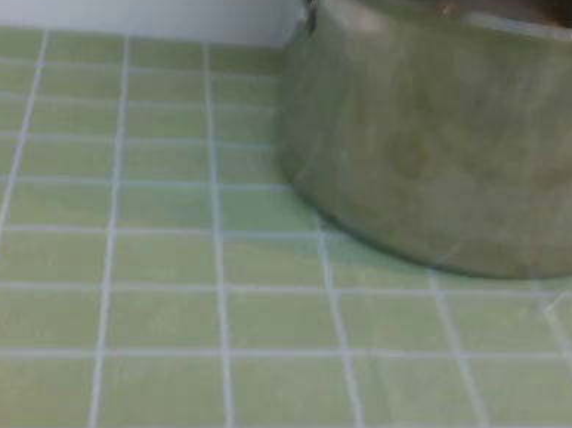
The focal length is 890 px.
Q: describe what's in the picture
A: A dull metal pot sits on a green tiled surface with pale grout lines, with a pale wall behind.
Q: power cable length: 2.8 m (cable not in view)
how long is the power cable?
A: The power cable is 2.8 m long.
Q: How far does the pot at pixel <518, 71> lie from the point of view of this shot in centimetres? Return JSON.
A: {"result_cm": 34.6}
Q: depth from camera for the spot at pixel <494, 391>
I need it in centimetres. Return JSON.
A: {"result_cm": 35.3}
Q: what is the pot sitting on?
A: a green tiled surface
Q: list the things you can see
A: metal pot, green tiled surface, pale wall
